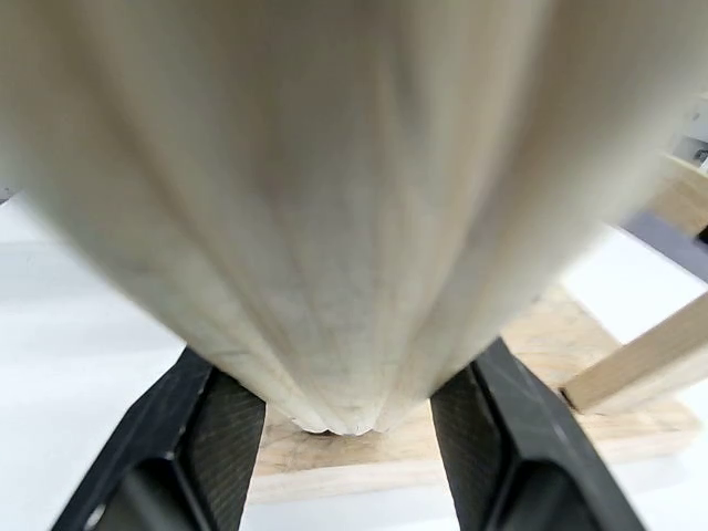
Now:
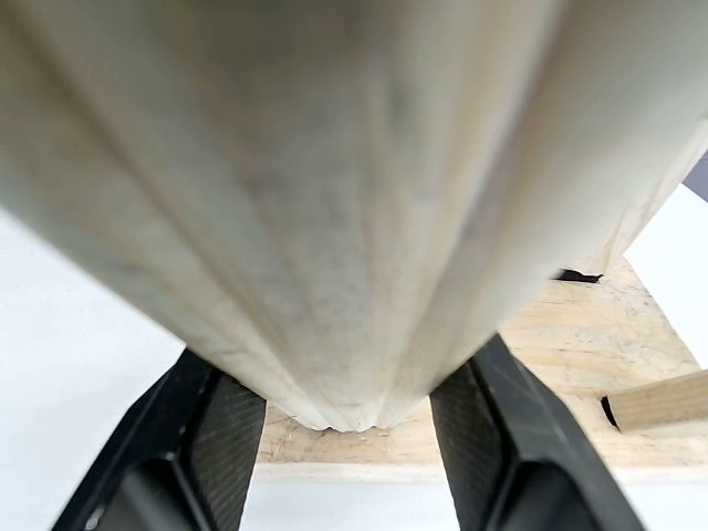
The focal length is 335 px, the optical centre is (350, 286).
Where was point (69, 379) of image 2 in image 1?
[57, 446]
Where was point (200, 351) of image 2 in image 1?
on the gripper
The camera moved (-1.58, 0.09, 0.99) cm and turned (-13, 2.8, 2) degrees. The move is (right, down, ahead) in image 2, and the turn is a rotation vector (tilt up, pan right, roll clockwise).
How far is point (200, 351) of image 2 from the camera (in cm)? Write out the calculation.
In image 1: it moves with the camera, so can't triangulate
Depth by eye ≈ 6.3 cm
